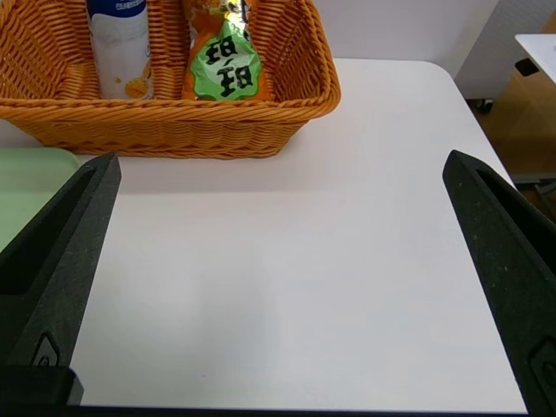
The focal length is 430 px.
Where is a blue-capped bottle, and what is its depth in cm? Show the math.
Position in the image: (122, 0)
Endpoints: (89, 24), (147, 17)
Apparent span = √((147 - 89)² + (24 - 17)²) = 58 px
Real span ≈ 4.5 cm
Distance = focal length · real span / apparent span = 430 · 4.5 / 58 = 33.4 cm
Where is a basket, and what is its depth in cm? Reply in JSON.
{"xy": [28, 76], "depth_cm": 39.4}
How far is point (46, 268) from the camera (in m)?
0.081
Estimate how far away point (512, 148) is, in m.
1.556
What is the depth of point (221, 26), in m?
0.363
